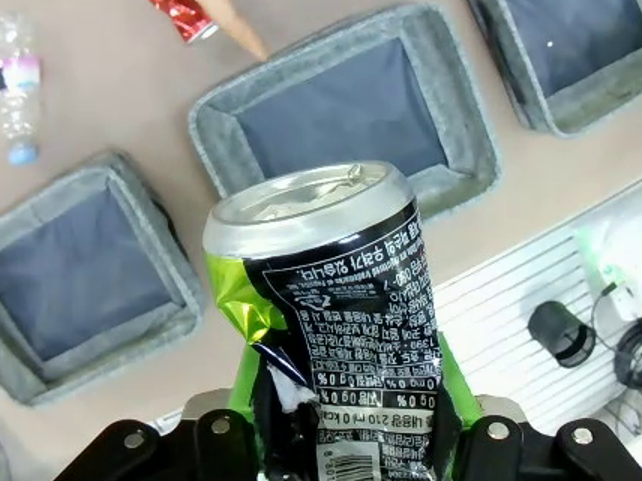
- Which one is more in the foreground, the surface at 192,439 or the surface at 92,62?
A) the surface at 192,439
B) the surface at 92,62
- A)
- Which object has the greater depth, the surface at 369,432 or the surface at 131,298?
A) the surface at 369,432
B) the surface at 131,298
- B)
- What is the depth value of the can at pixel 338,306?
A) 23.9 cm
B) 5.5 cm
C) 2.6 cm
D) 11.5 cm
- D)
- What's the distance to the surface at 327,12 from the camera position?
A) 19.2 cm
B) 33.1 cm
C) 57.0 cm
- C)
